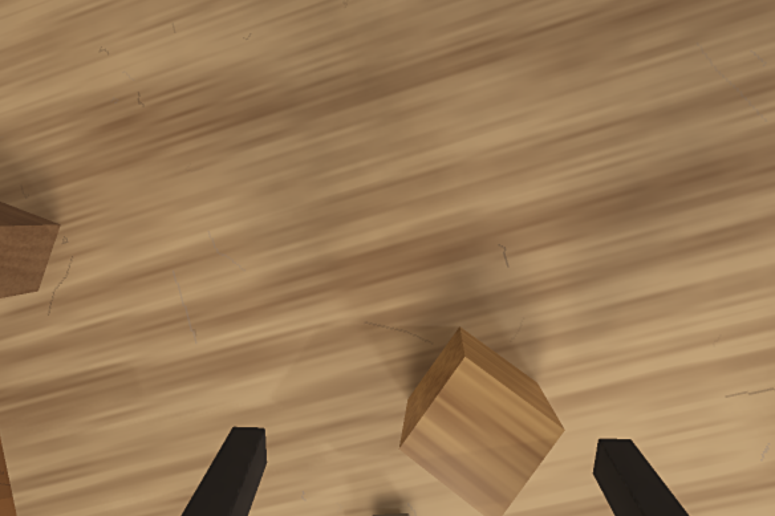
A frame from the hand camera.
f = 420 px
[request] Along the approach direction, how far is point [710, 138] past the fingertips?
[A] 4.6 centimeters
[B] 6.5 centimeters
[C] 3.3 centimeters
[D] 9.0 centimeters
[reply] [A] 4.6 centimeters
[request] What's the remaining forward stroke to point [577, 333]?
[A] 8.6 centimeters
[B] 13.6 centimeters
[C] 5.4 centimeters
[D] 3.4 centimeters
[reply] [D] 3.4 centimeters
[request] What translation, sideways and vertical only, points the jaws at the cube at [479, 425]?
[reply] 1.3 centimeters to the right / 0.3 centimeters up.
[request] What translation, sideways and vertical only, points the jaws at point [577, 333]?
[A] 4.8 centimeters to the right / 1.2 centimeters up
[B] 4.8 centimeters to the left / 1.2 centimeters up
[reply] [A] 4.8 centimeters to the right / 1.2 centimeters up
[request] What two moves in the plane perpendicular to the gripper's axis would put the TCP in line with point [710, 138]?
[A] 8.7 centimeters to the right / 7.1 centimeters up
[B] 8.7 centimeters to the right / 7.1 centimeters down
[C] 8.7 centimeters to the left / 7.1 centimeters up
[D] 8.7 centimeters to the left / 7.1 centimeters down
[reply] [A] 8.7 centimeters to the right / 7.1 centimeters up
